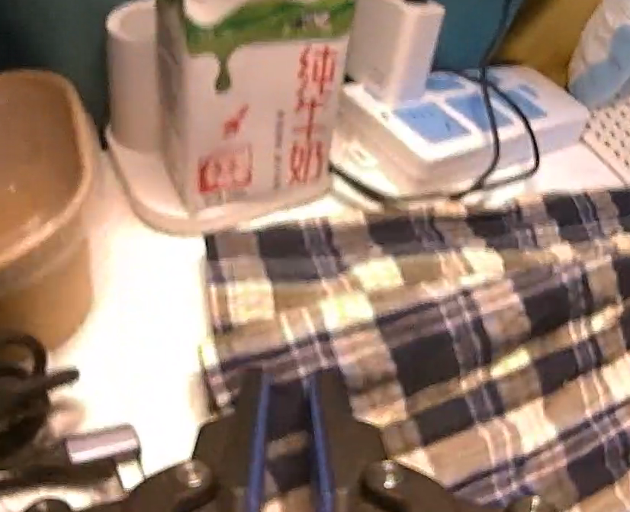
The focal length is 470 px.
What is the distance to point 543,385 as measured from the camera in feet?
0.48

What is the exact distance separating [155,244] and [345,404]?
0.383 ft

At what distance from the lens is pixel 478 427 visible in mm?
136

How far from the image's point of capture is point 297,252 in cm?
18.1

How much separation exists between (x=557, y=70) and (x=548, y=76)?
0.01 meters

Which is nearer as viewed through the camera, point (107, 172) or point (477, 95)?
point (107, 172)

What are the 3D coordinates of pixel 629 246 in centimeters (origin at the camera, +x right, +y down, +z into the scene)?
(16.9, -0.6, 21.0)

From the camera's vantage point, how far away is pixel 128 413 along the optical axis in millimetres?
137

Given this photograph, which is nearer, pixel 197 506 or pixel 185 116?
pixel 197 506

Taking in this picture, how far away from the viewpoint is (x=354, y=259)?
18.2 cm

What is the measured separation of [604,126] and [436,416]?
276 mm

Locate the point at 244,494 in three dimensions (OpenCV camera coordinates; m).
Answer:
(-0.012, 0.042, 0.074)

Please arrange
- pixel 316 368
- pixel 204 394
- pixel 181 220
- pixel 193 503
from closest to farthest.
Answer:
pixel 193 503
pixel 316 368
pixel 204 394
pixel 181 220

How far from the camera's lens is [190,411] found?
0.14m

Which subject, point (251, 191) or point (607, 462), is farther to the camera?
point (251, 191)

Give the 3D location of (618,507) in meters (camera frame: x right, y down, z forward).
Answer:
(0.109, 0.087, 0.122)

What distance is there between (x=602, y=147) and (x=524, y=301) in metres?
0.23

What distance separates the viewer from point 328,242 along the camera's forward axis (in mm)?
187

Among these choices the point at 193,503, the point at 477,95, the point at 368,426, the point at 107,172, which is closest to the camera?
the point at 193,503

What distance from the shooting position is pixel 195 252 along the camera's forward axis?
18.6 cm

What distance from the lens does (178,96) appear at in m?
0.15

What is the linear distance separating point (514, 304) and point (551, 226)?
8.3cm

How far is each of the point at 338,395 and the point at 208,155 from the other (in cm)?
10.5
